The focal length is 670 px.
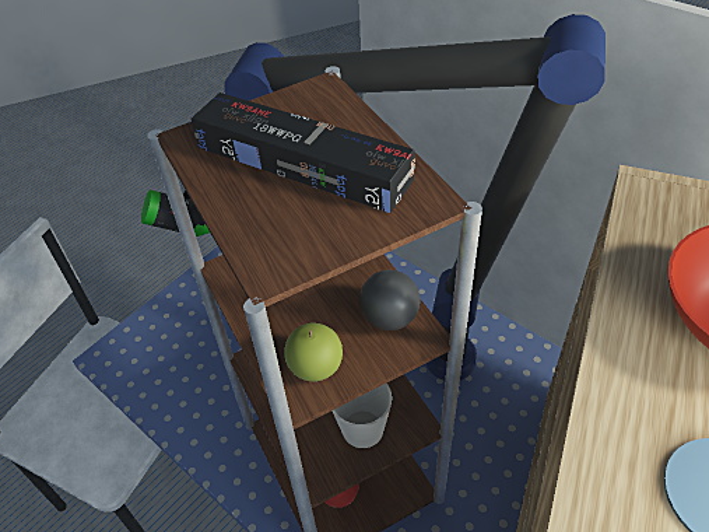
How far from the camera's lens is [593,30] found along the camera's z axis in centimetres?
71.8

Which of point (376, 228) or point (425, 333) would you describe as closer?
point (376, 228)

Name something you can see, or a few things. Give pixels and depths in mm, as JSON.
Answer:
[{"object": "box", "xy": [306, 150], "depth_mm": 593}, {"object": "ball", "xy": [389, 300], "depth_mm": 710}, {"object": "cup", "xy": [364, 415], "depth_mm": 912}]

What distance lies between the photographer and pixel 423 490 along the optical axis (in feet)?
3.46

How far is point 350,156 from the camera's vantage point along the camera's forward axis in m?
0.58

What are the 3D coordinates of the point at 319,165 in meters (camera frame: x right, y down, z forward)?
(-0.031, -0.088, 0.590)

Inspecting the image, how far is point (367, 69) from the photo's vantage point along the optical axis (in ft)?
2.66

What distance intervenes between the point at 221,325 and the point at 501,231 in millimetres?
403

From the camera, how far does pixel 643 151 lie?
1221 millimetres

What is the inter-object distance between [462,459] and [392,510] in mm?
143

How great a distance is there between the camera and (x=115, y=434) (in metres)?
1.62

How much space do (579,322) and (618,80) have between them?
53.4 cm

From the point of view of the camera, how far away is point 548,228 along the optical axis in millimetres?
1491

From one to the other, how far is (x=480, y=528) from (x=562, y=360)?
28.0 cm

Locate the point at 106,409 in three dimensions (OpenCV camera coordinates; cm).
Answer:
(-62.4, 36.2, 166.9)

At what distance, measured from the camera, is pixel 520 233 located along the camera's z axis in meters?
1.56

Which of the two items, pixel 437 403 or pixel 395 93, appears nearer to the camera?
pixel 437 403

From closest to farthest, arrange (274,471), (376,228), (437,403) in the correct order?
(376,228) → (274,471) → (437,403)
